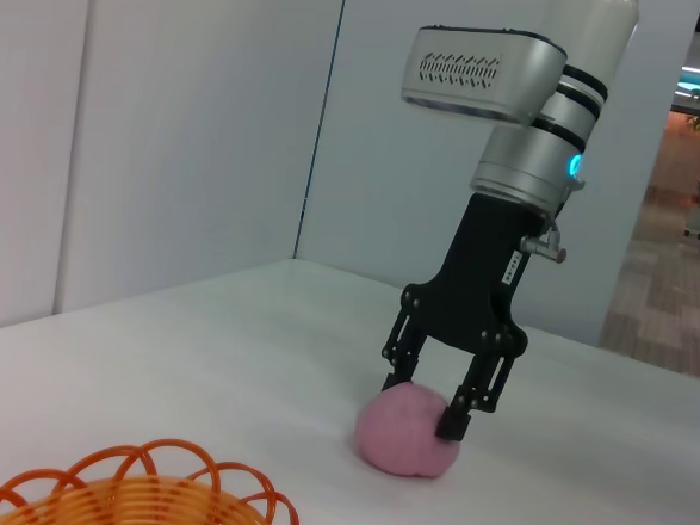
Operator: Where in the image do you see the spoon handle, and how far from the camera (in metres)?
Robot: can't see any spoon handle
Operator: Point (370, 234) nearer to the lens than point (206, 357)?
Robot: no
